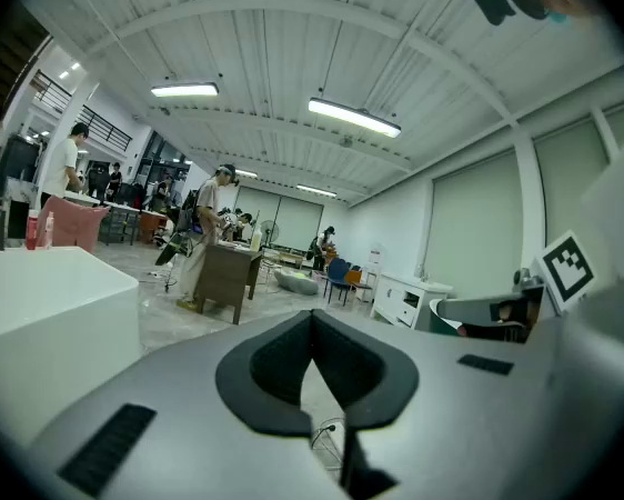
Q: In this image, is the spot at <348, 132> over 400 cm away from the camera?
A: no
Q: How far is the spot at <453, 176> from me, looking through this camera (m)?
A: approximately 2.065 m
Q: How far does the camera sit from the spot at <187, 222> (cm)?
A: approximately 142.2 cm
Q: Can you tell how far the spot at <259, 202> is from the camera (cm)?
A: approximately 468.1 cm
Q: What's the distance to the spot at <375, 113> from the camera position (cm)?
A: approximately 175.4 cm
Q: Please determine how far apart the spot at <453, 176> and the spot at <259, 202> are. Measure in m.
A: approximately 4.669 m
